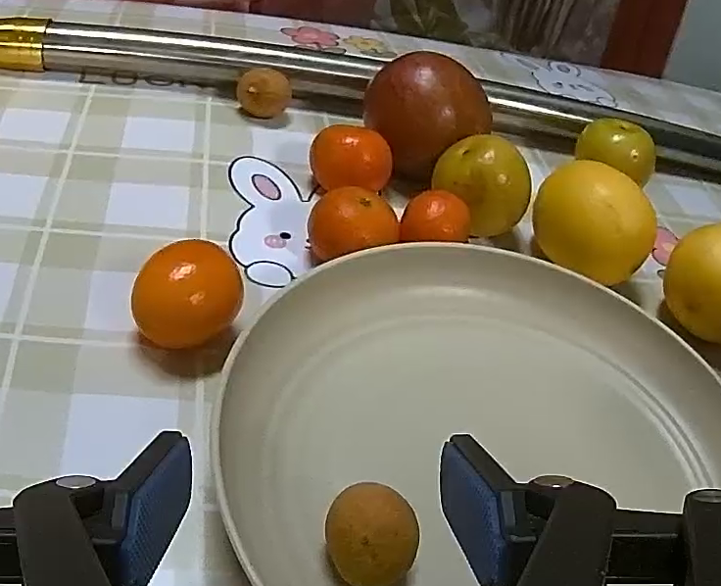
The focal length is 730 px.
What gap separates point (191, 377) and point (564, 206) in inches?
6.94

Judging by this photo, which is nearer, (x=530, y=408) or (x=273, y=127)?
(x=530, y=408)

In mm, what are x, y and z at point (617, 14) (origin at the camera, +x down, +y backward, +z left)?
(-318, -765, -301)

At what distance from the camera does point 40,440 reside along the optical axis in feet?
0.68

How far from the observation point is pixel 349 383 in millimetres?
244

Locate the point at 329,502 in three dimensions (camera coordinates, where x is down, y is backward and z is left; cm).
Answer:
(6.2, -21.0, 0.9)

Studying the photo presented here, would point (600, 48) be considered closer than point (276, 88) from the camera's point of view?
No

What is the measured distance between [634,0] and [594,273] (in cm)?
59.4

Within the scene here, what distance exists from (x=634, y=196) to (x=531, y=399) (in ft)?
0.37

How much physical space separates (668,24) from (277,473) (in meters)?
0.80

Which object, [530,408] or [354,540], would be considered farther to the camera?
[530,408]

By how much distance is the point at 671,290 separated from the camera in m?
0.31

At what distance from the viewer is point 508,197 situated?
1.049ft

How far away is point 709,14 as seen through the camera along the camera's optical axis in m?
1.06

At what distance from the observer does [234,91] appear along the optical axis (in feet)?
1.30

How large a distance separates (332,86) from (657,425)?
0.25m

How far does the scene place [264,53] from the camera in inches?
15.22

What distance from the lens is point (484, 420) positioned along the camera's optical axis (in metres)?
0.25

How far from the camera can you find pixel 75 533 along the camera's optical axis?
0.08m

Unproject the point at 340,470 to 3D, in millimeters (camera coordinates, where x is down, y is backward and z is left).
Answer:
(54, -220, 6)

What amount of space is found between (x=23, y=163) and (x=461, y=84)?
21.1 centimetres

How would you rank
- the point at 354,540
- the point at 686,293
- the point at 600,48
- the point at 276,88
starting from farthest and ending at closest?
the point at 600,48 > the point at 276,88 > the point at 686,293 > the point at 354,540

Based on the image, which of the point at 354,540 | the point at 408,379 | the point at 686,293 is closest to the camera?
the point at 354,540
